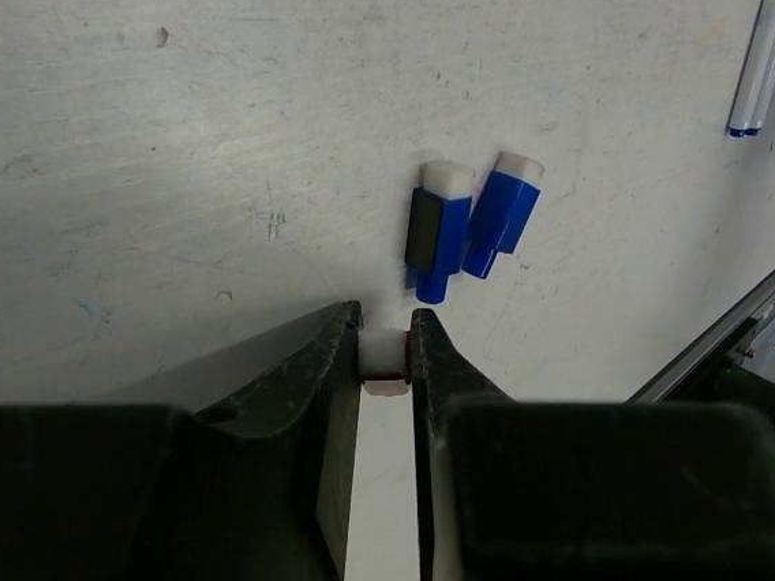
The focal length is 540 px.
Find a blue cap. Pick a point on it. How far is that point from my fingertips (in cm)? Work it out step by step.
Where the fingertips would meet: at (388, 319), depth ≈ 14.9 cm
Blue cap: at (506, 202), depth ≈ 16.3 cm
Ahead = object depth - fingertip depth = 16.3 - 14.9 = 1.4 cm
Right of the fingertips ≈ 3.6 cm
Down from the fingertips ≈ -3.4 cm
Straight-line distance = √(ahead² + right² + down²) = √(1.4² + 3.6² + (-3.4)²) = 5.1 cm
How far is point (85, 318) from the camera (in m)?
0.10
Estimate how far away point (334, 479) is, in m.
0.10
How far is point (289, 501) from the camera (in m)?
0.06
